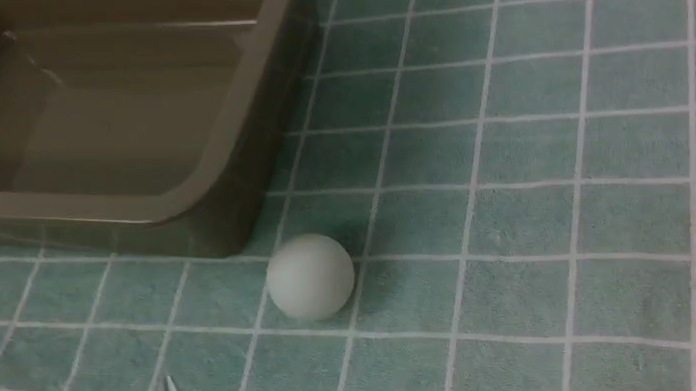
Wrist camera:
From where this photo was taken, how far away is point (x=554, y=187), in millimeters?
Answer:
433 millimeters
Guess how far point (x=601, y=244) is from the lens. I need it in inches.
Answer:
16.0 inches
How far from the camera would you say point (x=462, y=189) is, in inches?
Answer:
17.7 inches
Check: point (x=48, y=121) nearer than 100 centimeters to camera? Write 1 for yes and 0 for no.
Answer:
1
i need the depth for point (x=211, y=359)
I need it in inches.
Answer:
17.1 inches
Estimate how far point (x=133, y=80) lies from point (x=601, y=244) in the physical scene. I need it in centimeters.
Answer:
30.9 centimeters
